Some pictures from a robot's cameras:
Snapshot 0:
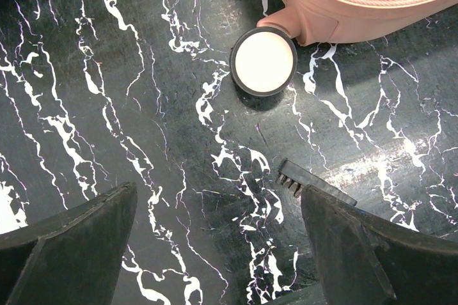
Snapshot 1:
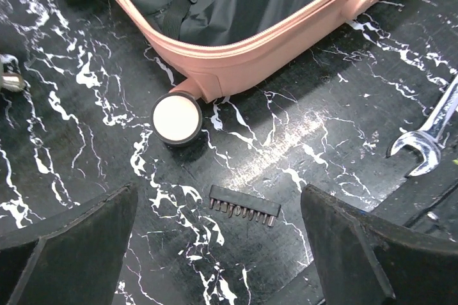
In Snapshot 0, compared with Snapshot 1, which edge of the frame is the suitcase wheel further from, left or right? left
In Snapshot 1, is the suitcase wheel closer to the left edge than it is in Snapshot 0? yes
